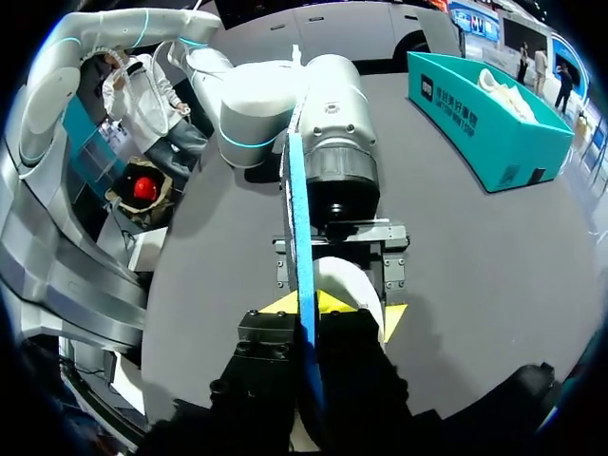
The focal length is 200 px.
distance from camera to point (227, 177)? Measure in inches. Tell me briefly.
Point (227, 177) has a depth from the camera of 16.0 in.
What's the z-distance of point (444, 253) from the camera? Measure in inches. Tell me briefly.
In this image, the depth of point (444, 253) is roughly 8.2 in.
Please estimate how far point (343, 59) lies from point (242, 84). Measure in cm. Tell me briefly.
The segment joining point (343, 59) and point (242, 84) has a length of 16.5 cm.
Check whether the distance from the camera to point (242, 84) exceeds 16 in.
Nope.
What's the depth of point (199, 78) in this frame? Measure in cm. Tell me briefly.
Measured from the camera, point (199, 78) is 27.8 cm away.
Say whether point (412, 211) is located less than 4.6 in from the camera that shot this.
Nope.
